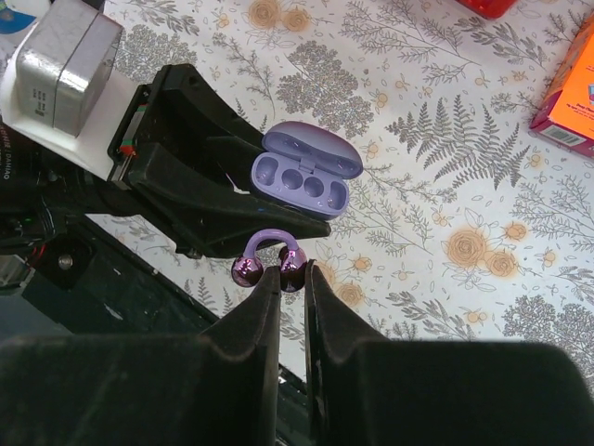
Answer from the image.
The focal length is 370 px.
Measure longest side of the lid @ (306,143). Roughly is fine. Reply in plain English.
A ruler laid along the lid @ (306,143) would read about 0.06 m.
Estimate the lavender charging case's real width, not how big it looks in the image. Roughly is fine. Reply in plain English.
The true width of the lavender charging case is 0.05 m.
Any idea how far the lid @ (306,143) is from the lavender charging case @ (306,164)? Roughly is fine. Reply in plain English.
Going straight from the lid @ (306,143) to the lavender charging case @ (306,164) covers 0.02 m.
